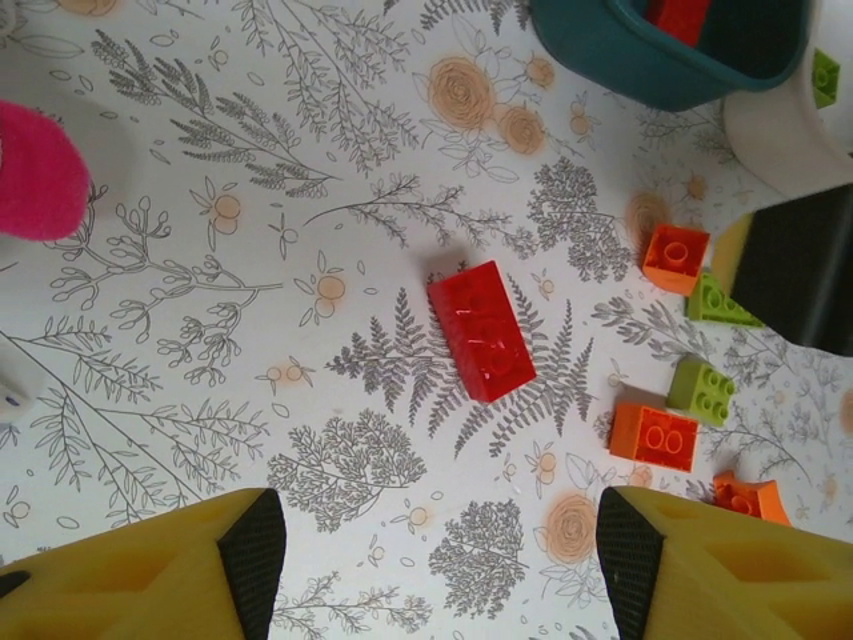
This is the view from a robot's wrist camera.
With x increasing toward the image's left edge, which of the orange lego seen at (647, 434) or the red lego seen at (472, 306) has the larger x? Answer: The red lego.
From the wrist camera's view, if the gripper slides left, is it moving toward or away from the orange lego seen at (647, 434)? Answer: Away from.
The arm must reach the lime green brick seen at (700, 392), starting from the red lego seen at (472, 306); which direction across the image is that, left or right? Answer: Right.
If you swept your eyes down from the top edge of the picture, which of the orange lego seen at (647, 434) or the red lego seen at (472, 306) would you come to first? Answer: The red lego.
